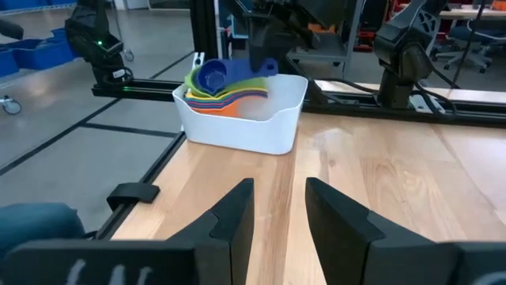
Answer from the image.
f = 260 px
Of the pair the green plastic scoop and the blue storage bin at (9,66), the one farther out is the blue storage bin.
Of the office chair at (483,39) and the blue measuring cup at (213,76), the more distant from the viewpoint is the office chair.
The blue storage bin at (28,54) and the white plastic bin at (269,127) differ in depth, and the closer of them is the white plastic bin.
